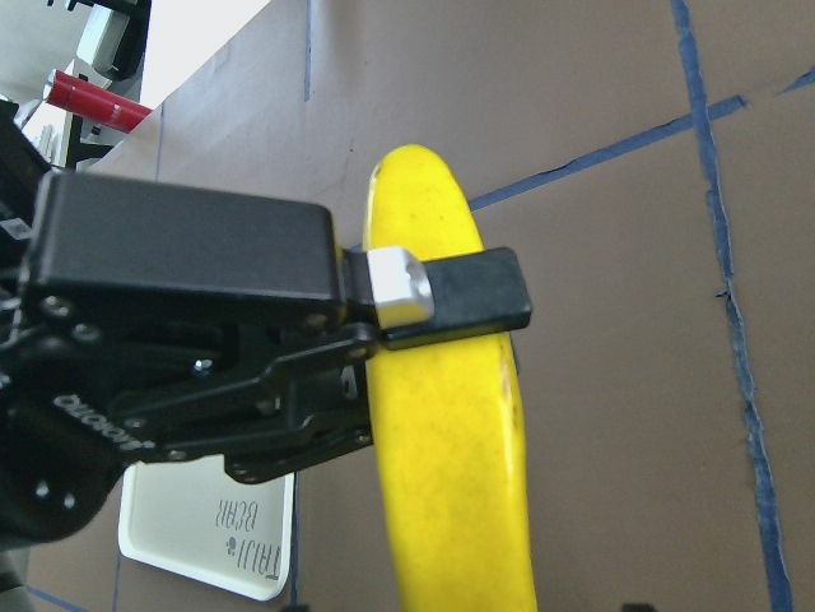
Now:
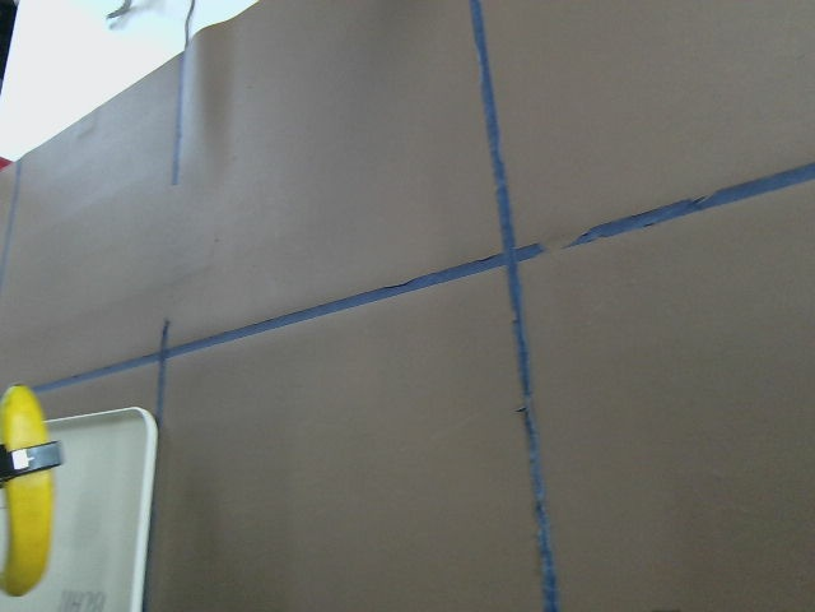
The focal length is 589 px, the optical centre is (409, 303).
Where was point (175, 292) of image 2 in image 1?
hidden
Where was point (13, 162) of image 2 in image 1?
[156, 108]
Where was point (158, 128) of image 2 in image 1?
[289, 46]
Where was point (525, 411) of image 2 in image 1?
[727, 295]
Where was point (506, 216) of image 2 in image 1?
[694, 69]
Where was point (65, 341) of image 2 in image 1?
hidden
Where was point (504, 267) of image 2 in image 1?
[693, 129]
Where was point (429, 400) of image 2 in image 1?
[598, 294]
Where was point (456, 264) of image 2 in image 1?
[629, 135]
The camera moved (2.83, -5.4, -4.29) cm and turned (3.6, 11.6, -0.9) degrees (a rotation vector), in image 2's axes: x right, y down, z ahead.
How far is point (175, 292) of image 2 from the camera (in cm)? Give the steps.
Same point in image 1: hidden, so can't triangulate
Depth by eye ≈ 64.6 cm
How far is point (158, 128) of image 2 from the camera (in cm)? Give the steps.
Same point in image 1: (289, 46)
Lens distortion: small
With the camera's turn undone = (289, 46) rotated by (-3.6, -11.6, 0.9) degrees = (167, 72)
Disparity in y = 72 − 128 = -56 px
Pixels from centre = 72 − 303 = -231 px
Depth = (focal length × move down − pixels from centre × move ahead) ÷ disparity = (589 × (-5.4) − (-231) × (-4.29)) ÷ (-56) = (-3180.6 − 990.99) ÷ (-56) = -4171.59 ÷ (-56) = 74.5 cm
